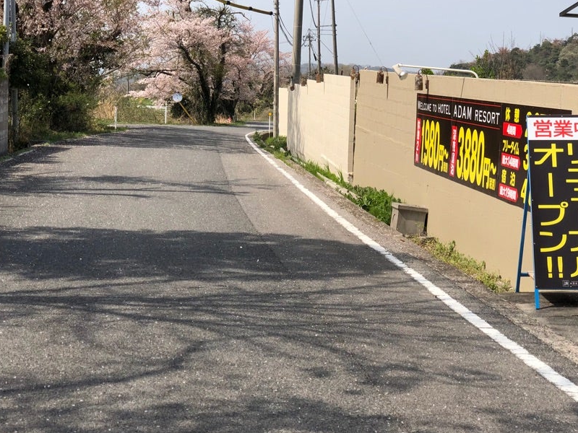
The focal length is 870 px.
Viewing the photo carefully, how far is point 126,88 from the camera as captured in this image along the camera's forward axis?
79.8 meters

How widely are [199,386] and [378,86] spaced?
10.4 meters

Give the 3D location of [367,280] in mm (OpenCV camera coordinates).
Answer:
(744, 607, 8208)

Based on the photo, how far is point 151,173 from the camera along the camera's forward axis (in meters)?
17.4

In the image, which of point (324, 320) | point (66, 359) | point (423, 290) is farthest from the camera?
point (423, 290)

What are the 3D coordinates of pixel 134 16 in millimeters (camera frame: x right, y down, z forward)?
(-6174, -7994, 34630)

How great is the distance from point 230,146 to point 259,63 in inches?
1506

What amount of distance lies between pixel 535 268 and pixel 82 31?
28.1 m

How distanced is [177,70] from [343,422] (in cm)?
5757

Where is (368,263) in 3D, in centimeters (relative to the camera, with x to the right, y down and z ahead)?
(83, 49, 904)

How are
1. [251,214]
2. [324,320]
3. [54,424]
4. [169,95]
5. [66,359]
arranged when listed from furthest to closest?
[169,95] > [251,214] > [324,320] > [66,359] > [54,424]

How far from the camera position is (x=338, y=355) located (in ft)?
18.8

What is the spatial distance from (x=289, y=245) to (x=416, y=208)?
2320mm

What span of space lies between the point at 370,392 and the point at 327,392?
0.82ft

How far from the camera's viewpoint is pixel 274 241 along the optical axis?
10043 mm

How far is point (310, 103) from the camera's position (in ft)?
75.6

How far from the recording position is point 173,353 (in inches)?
222

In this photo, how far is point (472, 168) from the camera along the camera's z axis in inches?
389

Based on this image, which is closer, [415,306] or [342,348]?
[342,348]

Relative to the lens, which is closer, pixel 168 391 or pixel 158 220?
pixel 168 391

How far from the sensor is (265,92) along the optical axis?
70541 mm

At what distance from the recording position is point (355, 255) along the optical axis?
9.50m

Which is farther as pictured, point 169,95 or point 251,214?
point 169,95
